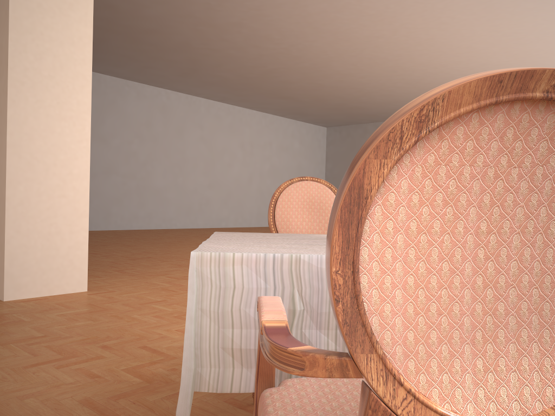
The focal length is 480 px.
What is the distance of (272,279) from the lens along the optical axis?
1.05m

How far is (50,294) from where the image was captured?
3882 mm

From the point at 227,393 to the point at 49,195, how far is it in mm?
2624

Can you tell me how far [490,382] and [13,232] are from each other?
12.6ft

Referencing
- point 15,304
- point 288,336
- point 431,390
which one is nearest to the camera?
point 431,390

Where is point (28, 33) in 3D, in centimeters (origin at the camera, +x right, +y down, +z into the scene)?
(-191, -138, 369)

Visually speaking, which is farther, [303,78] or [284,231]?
[303,78]

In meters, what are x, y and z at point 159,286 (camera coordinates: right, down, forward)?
(-1.09, 0.67, 4.43)

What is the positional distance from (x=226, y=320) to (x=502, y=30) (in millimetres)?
9231

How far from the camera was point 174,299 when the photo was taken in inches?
152

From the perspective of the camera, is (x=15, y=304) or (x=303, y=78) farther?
(x=303, y=78)

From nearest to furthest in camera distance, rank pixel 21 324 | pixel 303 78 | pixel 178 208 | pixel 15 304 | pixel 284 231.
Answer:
pixel 284 231
pixel 21 324
pixel 15 304
pixel 303 78
pixel 178 208

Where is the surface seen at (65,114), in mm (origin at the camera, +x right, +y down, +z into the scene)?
(-1733, -816, 3925)

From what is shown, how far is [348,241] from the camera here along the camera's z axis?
51 centimetres

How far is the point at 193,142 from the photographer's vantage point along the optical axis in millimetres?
14529

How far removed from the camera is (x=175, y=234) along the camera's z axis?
11753 mm

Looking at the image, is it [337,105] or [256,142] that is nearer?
[337,105]

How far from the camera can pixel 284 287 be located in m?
1.06

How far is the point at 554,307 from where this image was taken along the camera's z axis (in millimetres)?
544

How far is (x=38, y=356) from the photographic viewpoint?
238 cm

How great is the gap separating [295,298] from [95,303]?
301cm

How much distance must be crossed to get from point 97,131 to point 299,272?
1229 centimetres

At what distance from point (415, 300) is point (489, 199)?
0.14m
